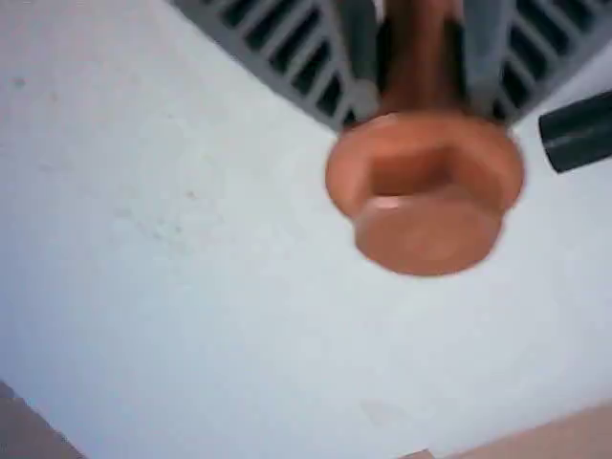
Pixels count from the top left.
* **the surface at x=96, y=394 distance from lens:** 20.4 cm
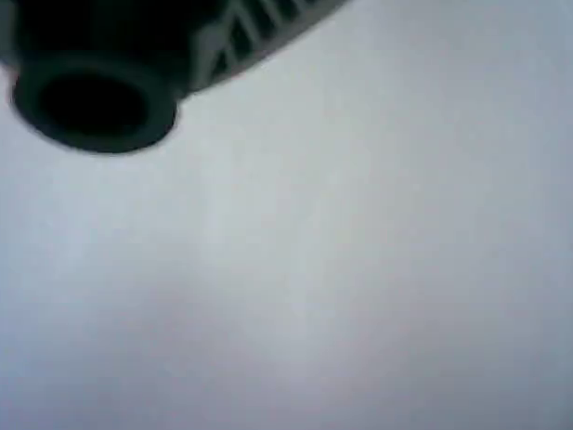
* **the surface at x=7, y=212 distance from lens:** 20.1 cm
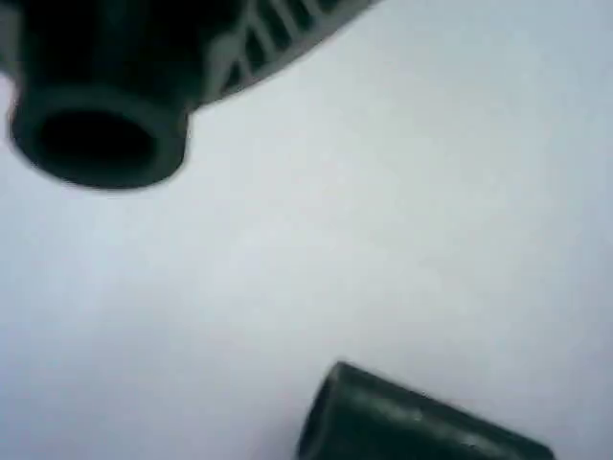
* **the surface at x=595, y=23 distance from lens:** 15.3 cm
